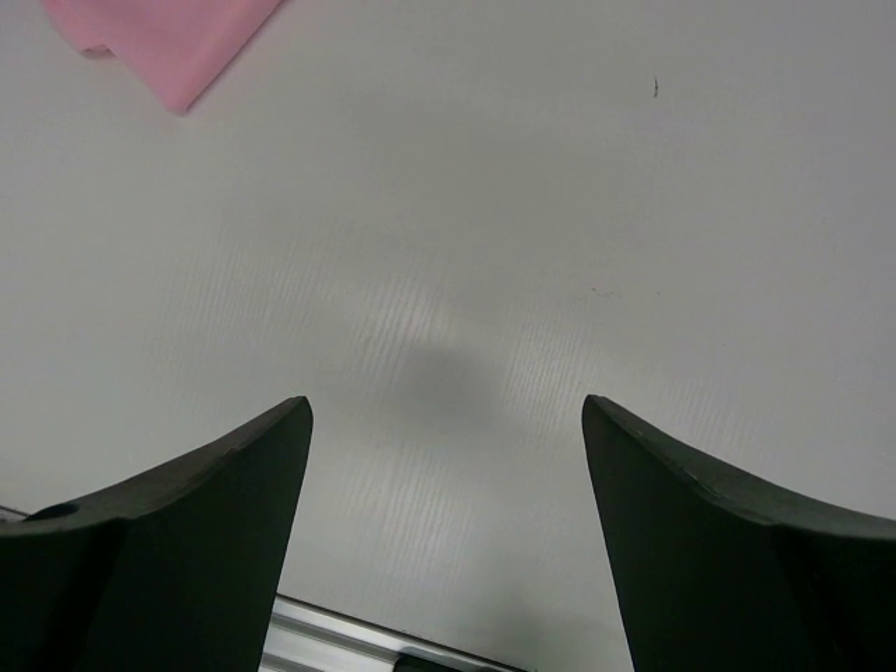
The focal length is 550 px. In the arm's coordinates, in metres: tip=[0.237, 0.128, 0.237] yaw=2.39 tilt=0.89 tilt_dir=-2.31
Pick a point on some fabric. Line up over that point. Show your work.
Fabric: pixel (178, 42)
Spot straight below the gripper: (452, 371)
Gap right in the picture ≈ -0.192 m
Gap up in the picture ≈ 0.230 m
Picture right, in the arm's axes = (cos(yaw), sin(yaw)) = (cos(2.39), sin(2.39)) = (-0.731, 0.683)
Picture up, in the arm's axes = (-sin(yaw), cos(yaw)) = (-0.683, -0.731)
Move = gap right × picture right + gap up × picture up = -0.192 × (-0.731, 0.683) + 0.230 × (-0.683, -0.731) = (-0.017, -0.299) m
New position = tip + move = (0.237, 0.128) + (-0.017, -0.299) = (0.220, -0.171) m
Length of the move = √((-0.017)² + (-0.299)²) = 0.299 m
Lined up before moving (within 0.02 m)? 0.299 ≥ 0.02, so no
